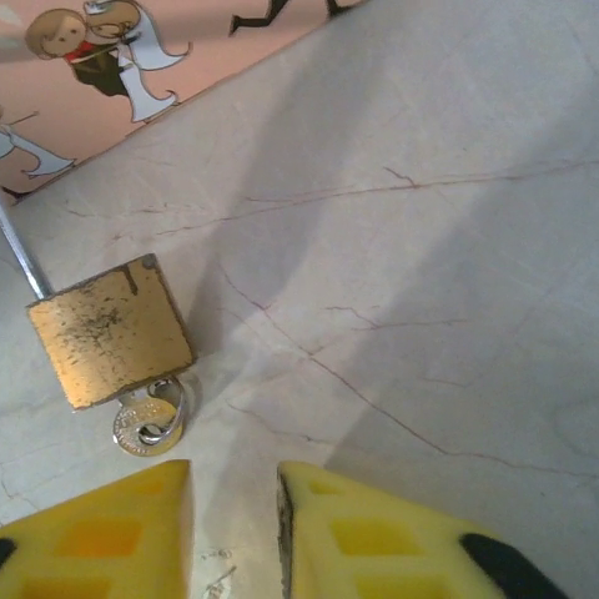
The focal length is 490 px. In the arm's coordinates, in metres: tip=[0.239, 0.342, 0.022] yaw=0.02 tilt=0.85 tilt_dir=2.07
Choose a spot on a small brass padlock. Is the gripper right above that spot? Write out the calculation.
Small brass padlock: pixel (107, 330)
Where the gripper would land: (256, 482)
Error right in the picture ≈ -0.023 m
Error up in the picture ≈ 0.030 m
Picture right, in the arm's axes = (cos(yaw), sin(yaw)) = (cos(0.02), sin(0.02)) = (1.000, 0.020)
Picture up, in the arm's axes = (-sin(yaw), cos(yaw)) = (-0.020, 1.000)
Move = error right × picture right + error up × picture up = -0.023 × (1.000, 0.020) + 0.030 × (-0.020, 1.000) = (-0.024, 0.030) m
Goal = tip + move = (0.239, 0.342) + (-0.024, 0.030) = (0.215, 0.372) m
Length of the move = √((-0.024)² + 0.030²) = 0.038 m
Lined up (within 0.02 m)? 0.038 ≥ 0.02, so no
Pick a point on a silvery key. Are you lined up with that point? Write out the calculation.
Silvery key: pixel (147, 426)
Where the gripper would land: (256, 482)
Error right in the picture ≈ -0.024 m
Error up in the picture ≈ 0.011 m
Picture right, in the arm's axes = (cos(yaw), sin(yaw)) = (cos(0.02), sin(0.02)) = (1.000, 0.020)
Picture up, in the arm's axes = (-sin(yaw), cos(yaw)) = (-0.020, 1.000)
Move = error right × picture right + error up × picture up = -0.024 × (1.000, 0.020) + 0.011 × (-0.020, 1.000) = (-0.024, 0.011) m
Goal = tip + move = (0.239, 0.342) + (-0.024, 0.011) = (0.215, 0.353) m
Length of the move = √((-0.024)² + 0.011²) = 0.026 m
Lined up (within 0.02 m)? 0.026 ≥ 0.02, so no
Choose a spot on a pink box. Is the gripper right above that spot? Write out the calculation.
Pink box: pixel (21, 112)
Where the gripper would land: (256, 482)
Error right in the picture ≈ -0.048 m
Error up in the picture ≈ 0.087 m
Picture right, in the arm's axes = (cos(yaw), sin(yaw)) = (cos(0.02), sin(0.02)) = (1.000, 0.020)
Picture up, in the arm's axes = (-sin(yaw), cos(yaw)) = (-0.020, 1.000)
Move = error right × picture right + error up × picture up = -0.048 × (1.000, 0.020) + 0.087 × (-0.020, 1.000) = (-0.050, 0.086) m
Goal = tip + move = (0.239, 0.342) + (-0.050, 0.086) = (0.189, 0.428) m
Length of the move = √((-0.050)² + 0.086²) = 0.099 m
Lined up (within 0.02 m)? 0.099 ≥ 0.02, so no
